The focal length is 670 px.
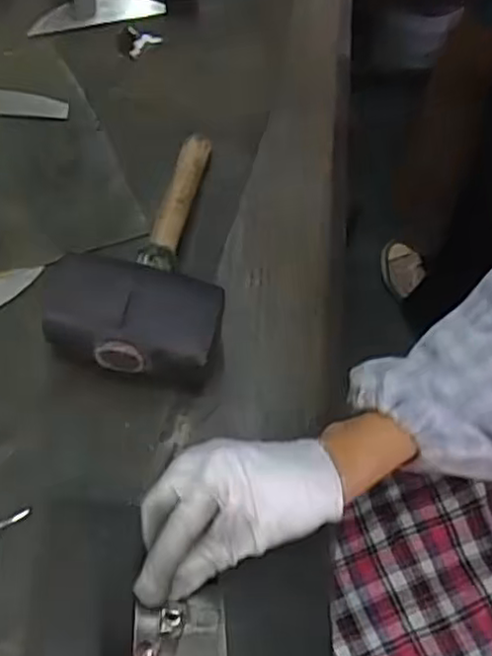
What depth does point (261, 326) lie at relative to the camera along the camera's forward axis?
519 mm

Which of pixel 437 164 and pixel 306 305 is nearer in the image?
pixel 306 305

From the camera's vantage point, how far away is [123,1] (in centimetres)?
66.0

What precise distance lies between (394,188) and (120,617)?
3.717ft

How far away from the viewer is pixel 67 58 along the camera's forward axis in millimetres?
626

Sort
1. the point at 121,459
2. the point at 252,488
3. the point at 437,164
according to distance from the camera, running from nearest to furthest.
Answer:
the point at 252,488 < the point at 121,459 < the point at 437,164

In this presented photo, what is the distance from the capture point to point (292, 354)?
0.510 metres

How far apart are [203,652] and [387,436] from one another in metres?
0.165

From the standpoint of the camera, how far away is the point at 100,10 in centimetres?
65.8

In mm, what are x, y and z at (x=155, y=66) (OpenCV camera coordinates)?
(-87, -246, 638)

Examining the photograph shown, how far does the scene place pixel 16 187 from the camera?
548mm

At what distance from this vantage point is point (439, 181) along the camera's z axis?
137.2 cm

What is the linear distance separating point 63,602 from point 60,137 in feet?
1.262

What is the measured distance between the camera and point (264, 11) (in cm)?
69.6

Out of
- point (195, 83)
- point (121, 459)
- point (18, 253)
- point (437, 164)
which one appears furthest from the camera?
point (437, 164)

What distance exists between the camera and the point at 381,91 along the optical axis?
154.5cm

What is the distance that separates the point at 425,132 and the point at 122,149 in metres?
0.875

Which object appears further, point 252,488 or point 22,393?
point 22,393

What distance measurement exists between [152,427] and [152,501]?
7.9cm

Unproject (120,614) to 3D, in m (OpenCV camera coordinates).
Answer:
(-0.076, 0.173, 0.390)

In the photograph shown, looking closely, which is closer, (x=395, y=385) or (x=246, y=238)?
(x=395, y=385)

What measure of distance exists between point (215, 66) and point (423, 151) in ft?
2.565

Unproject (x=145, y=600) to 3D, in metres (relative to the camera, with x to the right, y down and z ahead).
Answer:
(-0.057, 0.153, 0.366)
